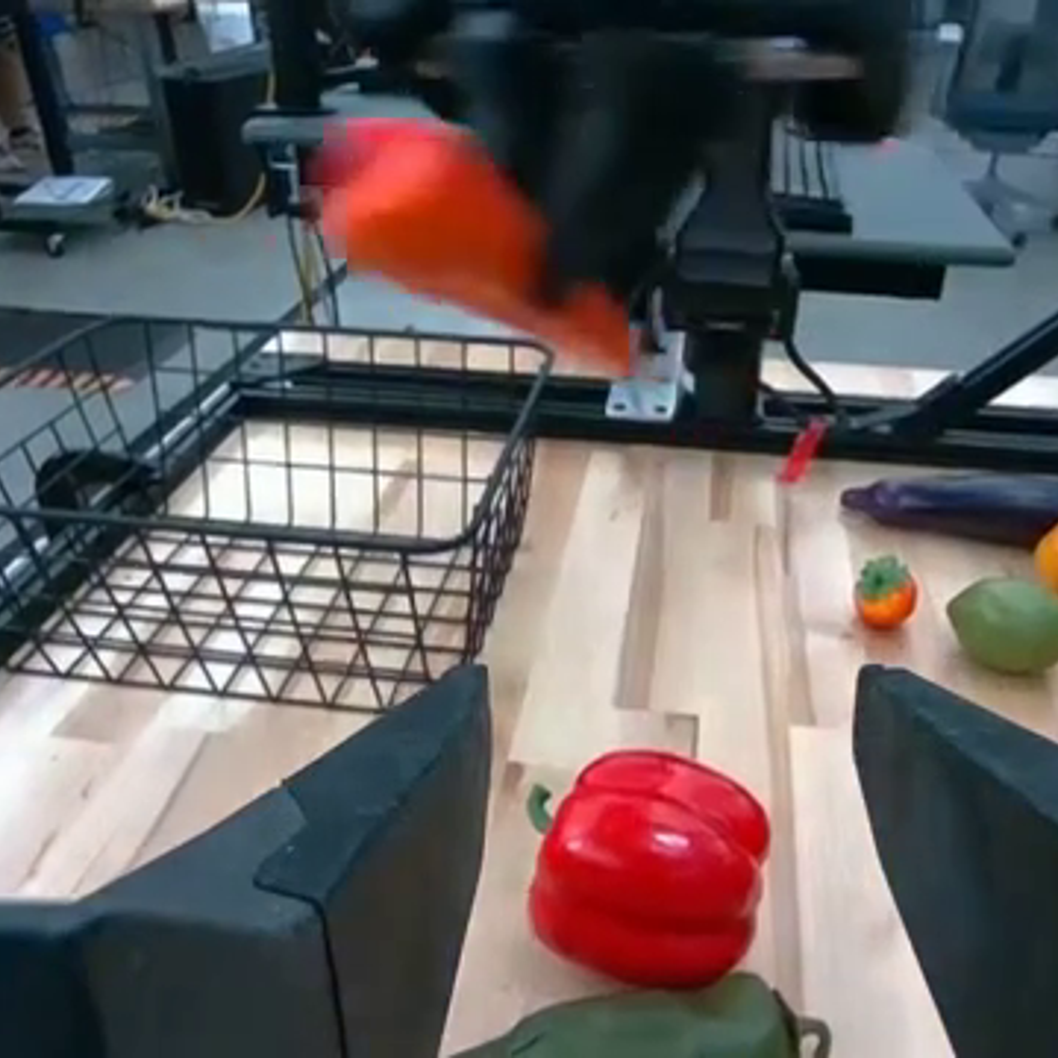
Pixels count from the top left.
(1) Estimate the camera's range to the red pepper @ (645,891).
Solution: 31.8 cm
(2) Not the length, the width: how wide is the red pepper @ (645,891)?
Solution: 7.6 cm
